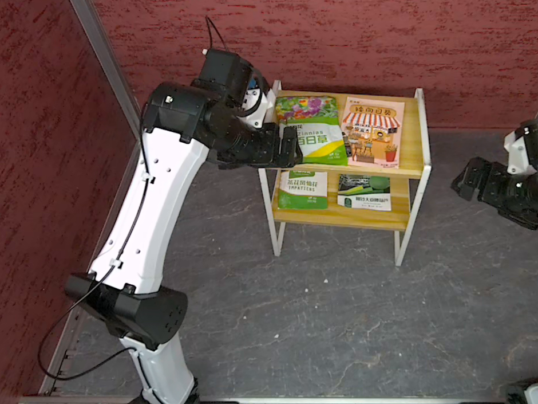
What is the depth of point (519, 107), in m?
1.211
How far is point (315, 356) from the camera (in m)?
0.837
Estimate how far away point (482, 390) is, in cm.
80.1
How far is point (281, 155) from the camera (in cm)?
64.3
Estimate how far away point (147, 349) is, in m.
0.510
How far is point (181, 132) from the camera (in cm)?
46.9
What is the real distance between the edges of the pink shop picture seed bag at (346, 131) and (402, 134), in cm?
10.2
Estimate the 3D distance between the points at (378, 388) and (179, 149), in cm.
61.9
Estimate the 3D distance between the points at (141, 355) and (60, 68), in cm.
66.3
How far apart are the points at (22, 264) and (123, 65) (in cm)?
55.5
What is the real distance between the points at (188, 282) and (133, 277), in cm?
52.0
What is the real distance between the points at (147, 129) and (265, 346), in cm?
55.9
